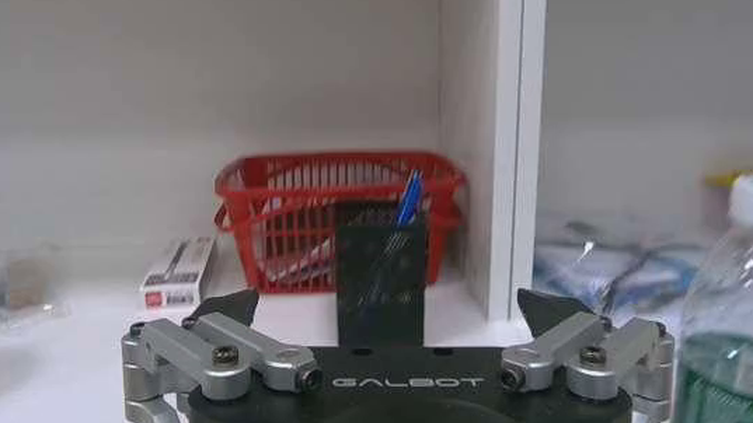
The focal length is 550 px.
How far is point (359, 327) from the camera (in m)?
0.44
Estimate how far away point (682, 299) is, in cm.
50.0
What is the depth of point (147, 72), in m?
0.65
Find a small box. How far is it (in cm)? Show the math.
Location: (177, 278)
Edges: (147, 273), (209, 273)
Span in the image = 209 - 147 = 62 px
Real span ≈ 6.4 cm
Depth = focal length * real span / span in the image = 550 * 6.4 / 62 = 56.8 cm
